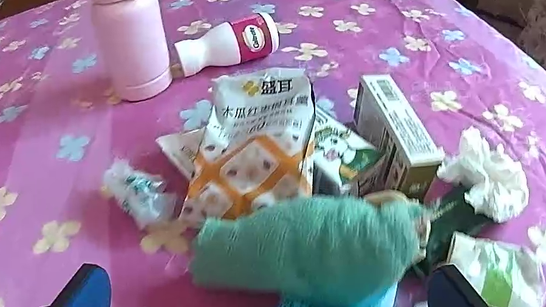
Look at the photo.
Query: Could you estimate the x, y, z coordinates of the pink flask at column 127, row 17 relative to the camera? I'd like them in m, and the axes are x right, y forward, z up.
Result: -0.124, 0.298, 0.128
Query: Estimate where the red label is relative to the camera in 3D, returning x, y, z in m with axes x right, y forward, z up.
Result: -0.015, 0.373, 0.137
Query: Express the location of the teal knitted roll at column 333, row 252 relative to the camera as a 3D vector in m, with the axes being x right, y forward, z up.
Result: 0.031, 0.166, -0.042
